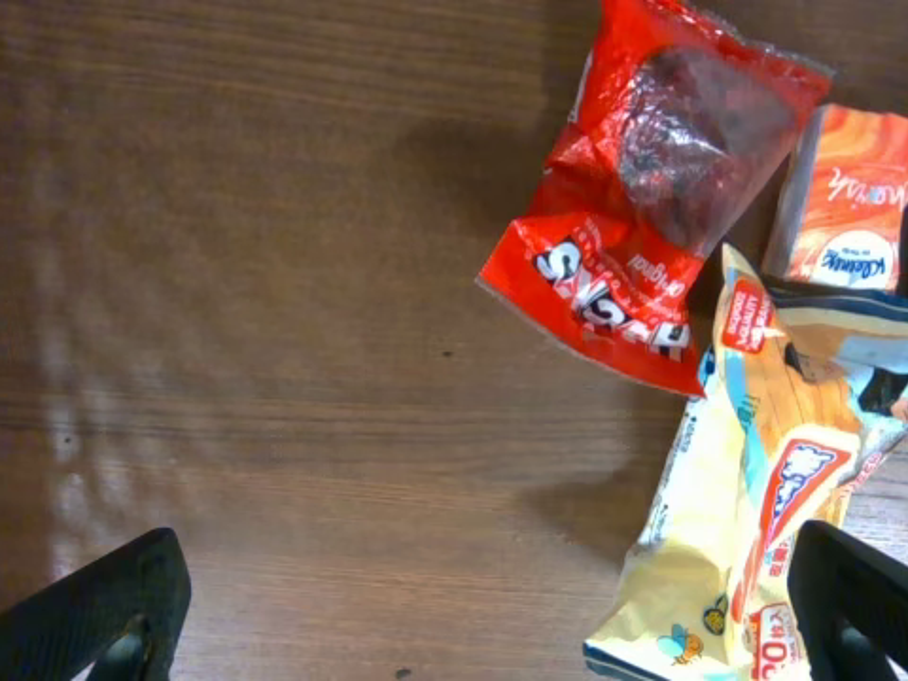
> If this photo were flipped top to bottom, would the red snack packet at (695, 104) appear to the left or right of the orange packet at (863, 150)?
Left.
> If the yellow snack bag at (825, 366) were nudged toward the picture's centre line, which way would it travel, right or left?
Left.
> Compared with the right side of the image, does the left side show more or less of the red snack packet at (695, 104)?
Less.
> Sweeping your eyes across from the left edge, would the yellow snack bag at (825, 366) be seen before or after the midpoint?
After.
